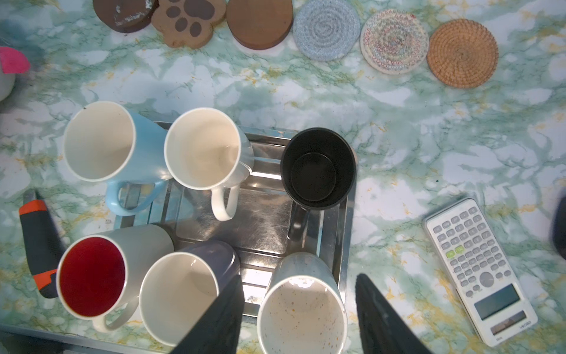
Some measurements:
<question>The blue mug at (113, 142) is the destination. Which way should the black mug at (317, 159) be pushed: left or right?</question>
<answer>left</answer>
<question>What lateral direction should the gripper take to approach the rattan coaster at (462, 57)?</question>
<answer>right</answer>
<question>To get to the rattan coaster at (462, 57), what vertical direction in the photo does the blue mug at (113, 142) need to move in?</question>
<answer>up</answer>
